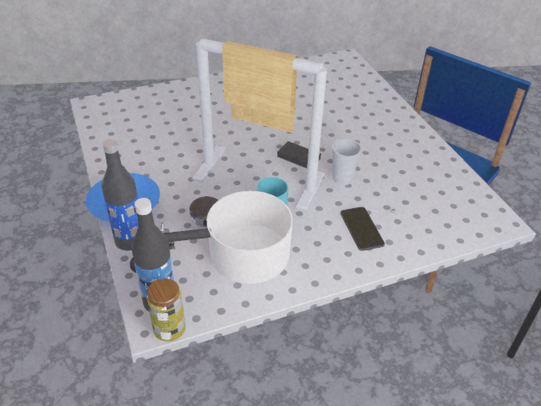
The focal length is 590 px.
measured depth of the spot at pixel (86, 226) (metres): 2.76
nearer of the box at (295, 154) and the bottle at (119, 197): bottle
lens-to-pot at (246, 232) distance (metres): 1.49
